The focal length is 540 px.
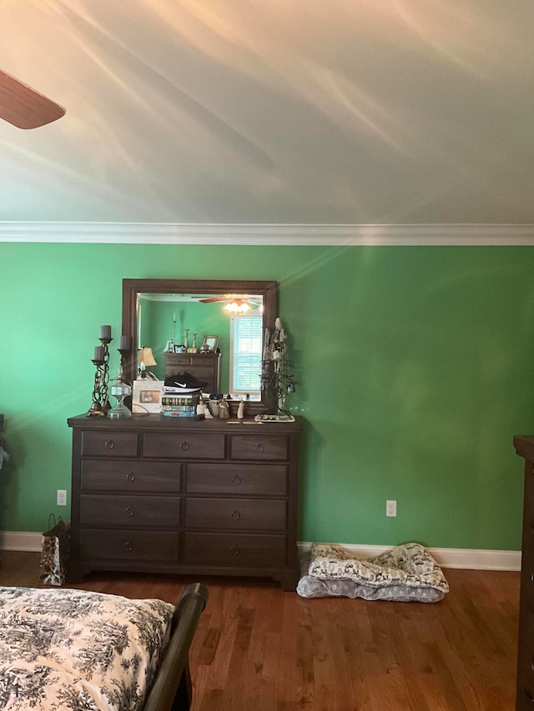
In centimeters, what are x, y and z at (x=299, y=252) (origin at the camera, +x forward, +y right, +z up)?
(384, 23, 73)

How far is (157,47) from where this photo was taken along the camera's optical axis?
1.61 m

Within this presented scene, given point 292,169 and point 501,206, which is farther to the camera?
point 501,206

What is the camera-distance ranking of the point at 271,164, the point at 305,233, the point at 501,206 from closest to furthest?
the point at 271,164 → the point at 501,206 → the point at 305,233

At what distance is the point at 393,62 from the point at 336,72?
18 cm

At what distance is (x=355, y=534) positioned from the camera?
3834 mm

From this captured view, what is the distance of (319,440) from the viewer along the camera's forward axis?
3834mm

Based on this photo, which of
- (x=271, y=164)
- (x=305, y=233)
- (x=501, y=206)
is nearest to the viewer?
(x=271, y=164)

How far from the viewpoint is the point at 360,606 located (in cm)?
324

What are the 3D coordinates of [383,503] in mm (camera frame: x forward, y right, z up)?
(3818, 827, -1049)

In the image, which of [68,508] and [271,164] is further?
[68,508]

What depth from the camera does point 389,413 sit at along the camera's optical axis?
3.81 meters

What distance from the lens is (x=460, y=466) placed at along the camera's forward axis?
149 inches

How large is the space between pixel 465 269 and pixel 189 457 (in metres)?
2.29

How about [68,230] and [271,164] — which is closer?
[271,164]

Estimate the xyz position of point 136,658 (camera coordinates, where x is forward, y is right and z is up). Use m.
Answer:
(1.42, -0.35, -0.80)

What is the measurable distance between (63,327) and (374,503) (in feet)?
8.48

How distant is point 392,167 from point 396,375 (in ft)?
5.38

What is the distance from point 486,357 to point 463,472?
826 mm

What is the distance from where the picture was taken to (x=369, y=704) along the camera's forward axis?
2.33 m

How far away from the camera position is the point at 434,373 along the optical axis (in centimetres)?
379

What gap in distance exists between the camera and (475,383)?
3773 millimetres

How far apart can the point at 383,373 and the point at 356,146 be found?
1.87 meters
